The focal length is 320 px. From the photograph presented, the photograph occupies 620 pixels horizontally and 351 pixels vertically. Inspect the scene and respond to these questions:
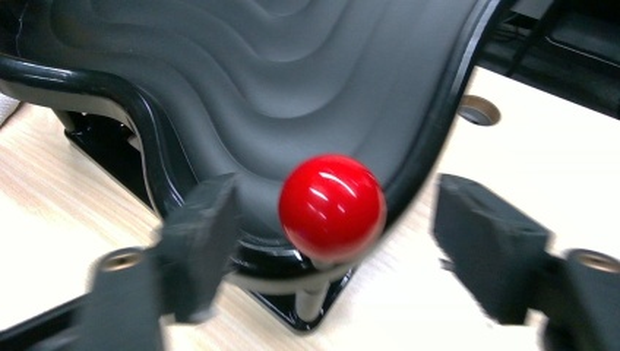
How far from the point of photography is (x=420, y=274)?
22.8cm

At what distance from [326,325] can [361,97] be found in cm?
14.4

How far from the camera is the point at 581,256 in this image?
6.4 centimetres

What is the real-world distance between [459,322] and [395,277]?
0.049 metres

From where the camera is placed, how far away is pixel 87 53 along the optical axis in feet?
0.641

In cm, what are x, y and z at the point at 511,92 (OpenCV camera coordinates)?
(23.3, -9.5, 36.4)

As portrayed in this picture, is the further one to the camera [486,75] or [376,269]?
[486,75]

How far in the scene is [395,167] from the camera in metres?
0.141

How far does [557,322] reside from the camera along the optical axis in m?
0.062

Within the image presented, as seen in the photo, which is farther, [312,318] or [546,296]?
[312,318]

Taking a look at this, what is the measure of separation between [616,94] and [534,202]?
1.705 metres

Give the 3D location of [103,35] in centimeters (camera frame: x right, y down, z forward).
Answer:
(-12.9, -8.7, 19.6)

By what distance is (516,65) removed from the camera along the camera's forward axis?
41.78 inches

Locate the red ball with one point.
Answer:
[332,206]

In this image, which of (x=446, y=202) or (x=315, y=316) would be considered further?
(x=315, y=316)

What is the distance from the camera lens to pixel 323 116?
0.157 m

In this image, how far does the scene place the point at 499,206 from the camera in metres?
0.077

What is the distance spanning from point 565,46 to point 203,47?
1099 millimetres
